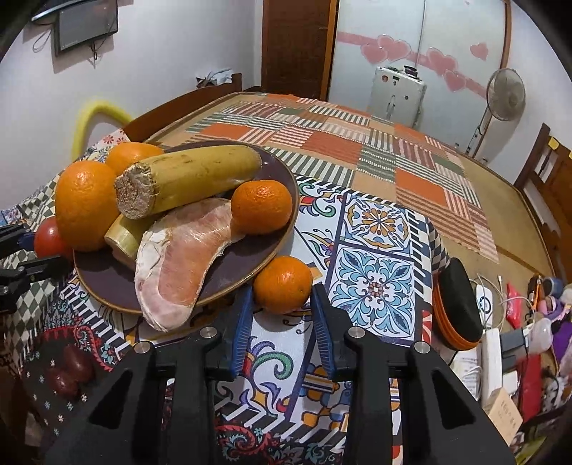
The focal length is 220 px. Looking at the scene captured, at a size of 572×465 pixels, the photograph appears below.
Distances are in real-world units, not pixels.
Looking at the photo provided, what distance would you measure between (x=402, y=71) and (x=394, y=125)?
28.97 inches

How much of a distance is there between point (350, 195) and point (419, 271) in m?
0.10

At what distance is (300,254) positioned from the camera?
0.16m

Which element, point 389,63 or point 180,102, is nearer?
point 180,102

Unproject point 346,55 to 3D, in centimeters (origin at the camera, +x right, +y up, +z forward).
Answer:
(55.8, 150.7, 129.9)

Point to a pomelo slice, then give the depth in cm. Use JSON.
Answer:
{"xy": [179, 265], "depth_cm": 10.4}

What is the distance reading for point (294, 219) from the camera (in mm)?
141

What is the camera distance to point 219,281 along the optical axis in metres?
0.11

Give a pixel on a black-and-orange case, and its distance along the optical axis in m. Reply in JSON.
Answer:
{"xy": [459, 304], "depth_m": 0.210}

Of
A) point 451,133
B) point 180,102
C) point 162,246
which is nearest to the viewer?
point 162,246

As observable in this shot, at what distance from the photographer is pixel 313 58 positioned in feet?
5.96

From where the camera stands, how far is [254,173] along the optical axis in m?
0.17

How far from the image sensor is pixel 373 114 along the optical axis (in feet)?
4.34

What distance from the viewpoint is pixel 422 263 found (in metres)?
0.15

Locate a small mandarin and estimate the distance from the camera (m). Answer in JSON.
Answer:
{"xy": [262, 206], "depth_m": 0.120}

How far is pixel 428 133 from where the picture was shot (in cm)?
144.5

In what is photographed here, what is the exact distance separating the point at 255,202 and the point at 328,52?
1959mm

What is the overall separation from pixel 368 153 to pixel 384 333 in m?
0.67

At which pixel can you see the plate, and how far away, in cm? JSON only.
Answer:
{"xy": [107, 279], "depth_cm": 11.3}

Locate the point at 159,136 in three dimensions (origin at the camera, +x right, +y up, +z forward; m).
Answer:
(-0.471, 0.399, 0.712)

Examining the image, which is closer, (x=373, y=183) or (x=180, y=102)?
(x=373, y=183)
